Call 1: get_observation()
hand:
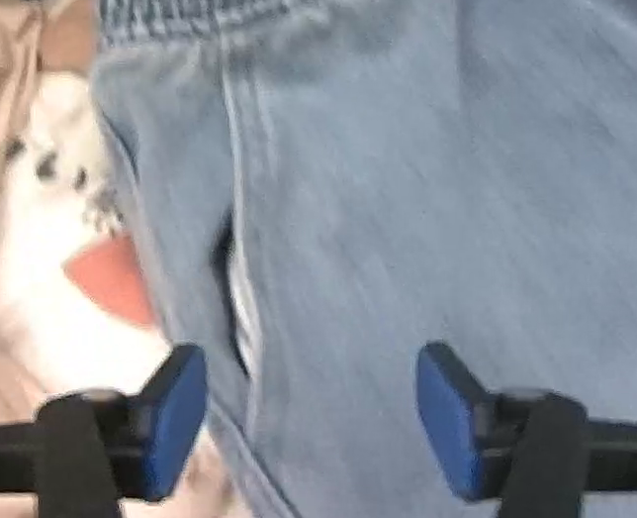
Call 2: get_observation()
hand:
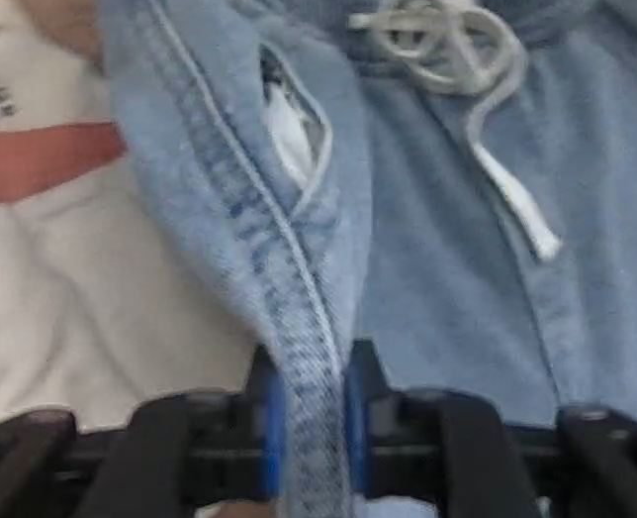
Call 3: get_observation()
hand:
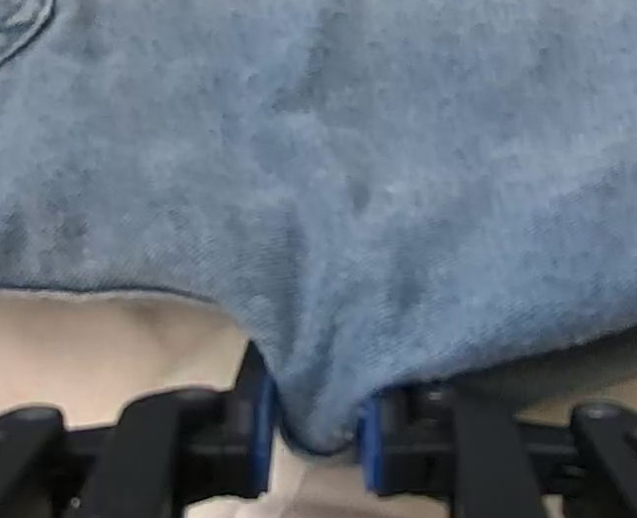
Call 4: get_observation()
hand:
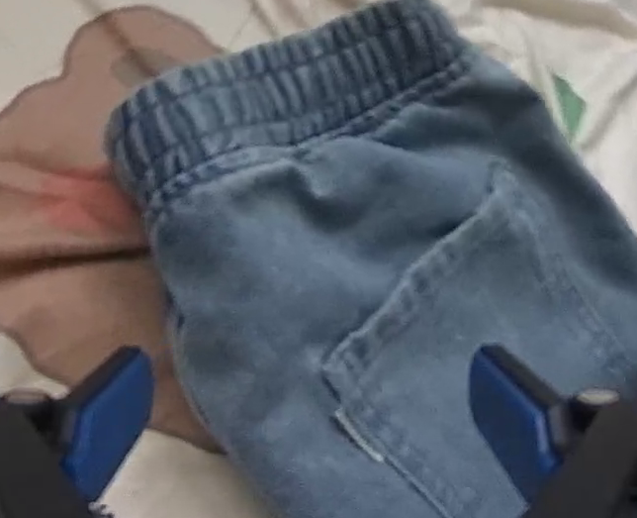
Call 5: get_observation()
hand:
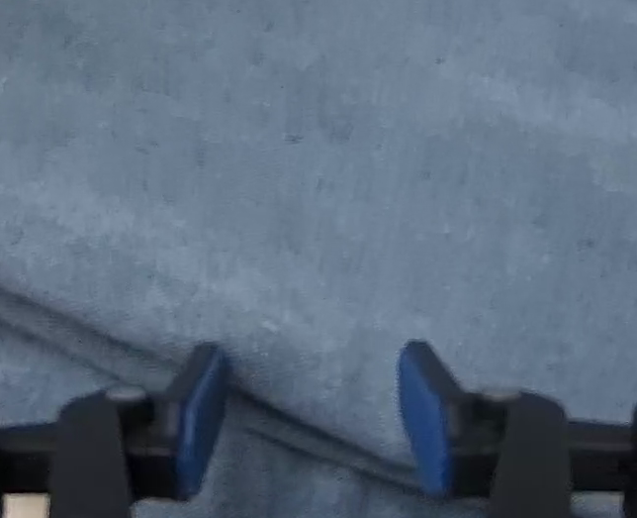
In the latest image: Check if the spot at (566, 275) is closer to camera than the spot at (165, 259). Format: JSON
{"value": false}
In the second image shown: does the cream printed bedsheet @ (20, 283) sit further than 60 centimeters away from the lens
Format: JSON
{"value": false}
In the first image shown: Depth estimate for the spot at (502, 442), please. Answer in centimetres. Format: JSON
{"value_cm": 9.6}
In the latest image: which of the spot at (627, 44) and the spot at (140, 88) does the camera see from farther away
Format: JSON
{"value": "spot at (627, 44)"}
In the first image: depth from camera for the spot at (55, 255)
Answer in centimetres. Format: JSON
{"value_cm": 23.7}
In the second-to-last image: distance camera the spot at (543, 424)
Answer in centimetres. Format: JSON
{"value_cm": 10.1}
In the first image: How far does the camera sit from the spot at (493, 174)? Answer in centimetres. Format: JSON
{"value_cm": 22.2}
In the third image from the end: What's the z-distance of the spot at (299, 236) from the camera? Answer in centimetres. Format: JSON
{"value_cm": 13.7}
